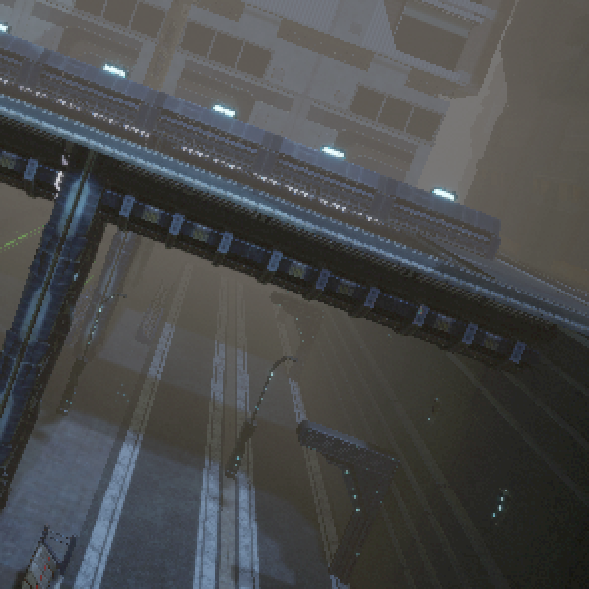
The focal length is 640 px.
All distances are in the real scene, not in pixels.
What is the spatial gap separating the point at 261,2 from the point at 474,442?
43436 millimetres

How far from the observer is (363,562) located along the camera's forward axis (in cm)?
2513

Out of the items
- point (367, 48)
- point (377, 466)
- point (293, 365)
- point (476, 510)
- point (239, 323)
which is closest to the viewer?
point (476, 510)

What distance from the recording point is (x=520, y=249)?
5297 cm

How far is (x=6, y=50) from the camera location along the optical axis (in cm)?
2742

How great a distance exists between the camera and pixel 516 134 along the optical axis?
59427 mm

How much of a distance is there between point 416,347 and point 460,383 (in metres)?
4.45

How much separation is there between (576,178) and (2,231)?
43.0m

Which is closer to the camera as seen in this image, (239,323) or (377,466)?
(377,466)

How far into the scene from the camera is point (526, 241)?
50425mm

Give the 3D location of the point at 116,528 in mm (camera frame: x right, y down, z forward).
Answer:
(-6054, 7524, 22193)

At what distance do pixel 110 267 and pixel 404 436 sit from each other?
15.9m

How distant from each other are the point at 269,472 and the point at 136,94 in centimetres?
1838

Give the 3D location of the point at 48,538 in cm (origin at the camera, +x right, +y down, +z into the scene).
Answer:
(-767, 729, 2035)

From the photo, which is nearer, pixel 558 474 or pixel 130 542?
pixel 558 474

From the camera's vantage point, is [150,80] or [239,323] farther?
[150,80]

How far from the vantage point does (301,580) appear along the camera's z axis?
24.2m

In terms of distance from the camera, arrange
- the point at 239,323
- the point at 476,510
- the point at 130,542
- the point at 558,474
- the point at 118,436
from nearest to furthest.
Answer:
1. the point at 558,474
2. the point at 476,510
3. the point at 130,542
4. the point at 118,436
5. the point at 239,323

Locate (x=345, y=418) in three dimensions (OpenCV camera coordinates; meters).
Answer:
(2.10, 5.40, 31.32)

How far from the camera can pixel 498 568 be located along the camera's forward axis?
17.8m

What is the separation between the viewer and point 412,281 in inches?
659

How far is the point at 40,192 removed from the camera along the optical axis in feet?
51.6

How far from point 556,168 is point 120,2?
3799 cm
